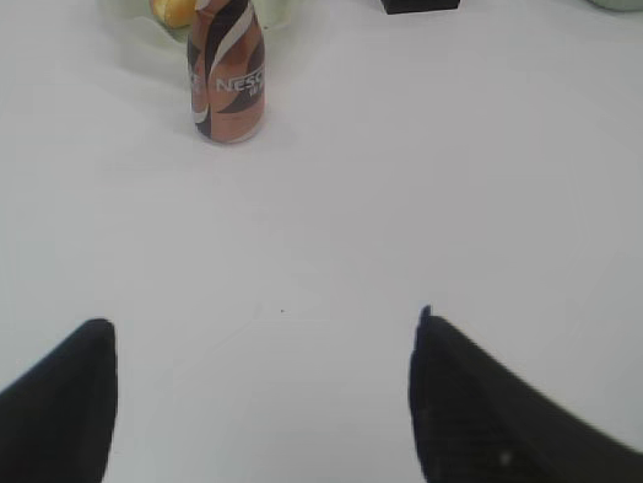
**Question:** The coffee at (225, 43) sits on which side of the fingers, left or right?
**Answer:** left

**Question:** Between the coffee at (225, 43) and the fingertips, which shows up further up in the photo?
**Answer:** the coffee at (225, 43)

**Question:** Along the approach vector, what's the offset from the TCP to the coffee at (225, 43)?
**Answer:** 12.6 inches

